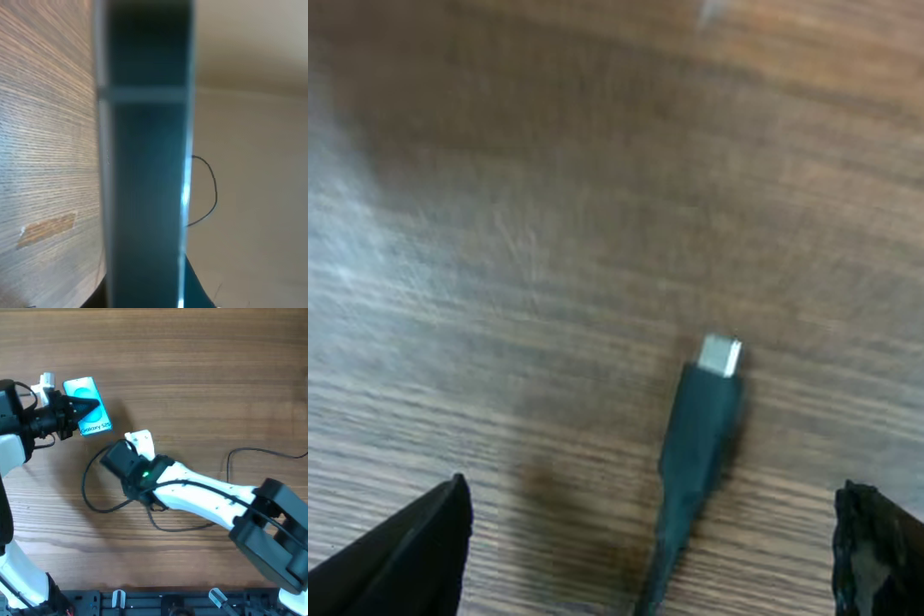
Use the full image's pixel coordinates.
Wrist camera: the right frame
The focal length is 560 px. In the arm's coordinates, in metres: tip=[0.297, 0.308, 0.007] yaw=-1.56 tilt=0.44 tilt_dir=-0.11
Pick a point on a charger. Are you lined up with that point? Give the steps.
Charger: pixel (697, 449)
Going straight down, the gripper lands at: (652, 482)
Gap right in the image: about 0.009 m
Gap up in the image: about 0.007 m
Image right, in the arm's axes = (cos(yaw), sin(yaw)) = (cos(-1.56), sin(-1.56)) = (0.011, -1.000)
Image up, in the arm's axes = (-sin(yaw), cos(yaw)) = (1.000, 0.011)
Move = gap right * image right + gap up * image up = 0.009 * (0.011, -1.000) + 0.007 * (1.000, 0.011) = (0.007, -0.009) m
Target = tip + move = (0.297, 0.308) + (0.007, -0.009) = (0.304, 0.299) m
Distance to move = sqrt(0.007^2 + (-0.009)^2) = 0.011 m
Lined up (within 0.02 m)? 0.011 < 0.02, so yes
